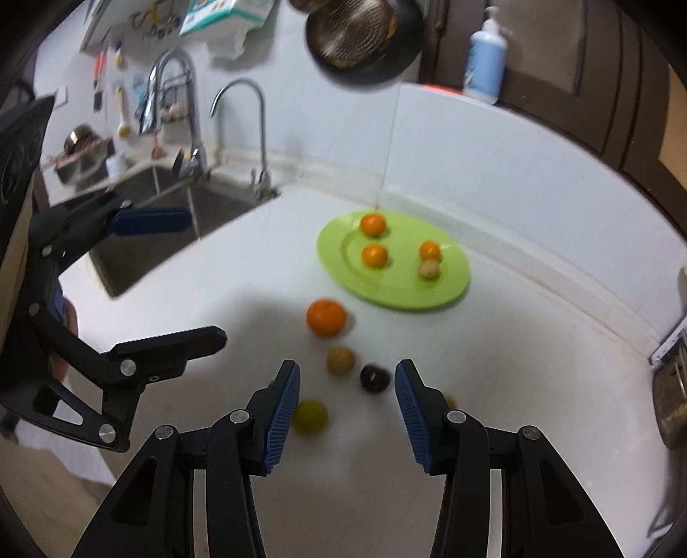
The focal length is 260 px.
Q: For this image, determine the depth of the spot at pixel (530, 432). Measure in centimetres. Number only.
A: 6.1
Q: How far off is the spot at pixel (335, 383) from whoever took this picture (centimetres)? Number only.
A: 23.5
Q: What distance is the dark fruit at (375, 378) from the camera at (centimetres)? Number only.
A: 21.9
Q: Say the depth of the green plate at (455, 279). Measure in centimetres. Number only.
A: 33.1
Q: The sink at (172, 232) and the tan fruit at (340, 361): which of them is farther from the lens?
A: tan fruit
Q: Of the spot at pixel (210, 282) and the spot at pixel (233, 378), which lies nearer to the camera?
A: spot at pixel (233, 378)
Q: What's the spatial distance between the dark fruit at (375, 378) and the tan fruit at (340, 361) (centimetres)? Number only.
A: 3.4
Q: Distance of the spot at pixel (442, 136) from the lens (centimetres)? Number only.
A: 34.7
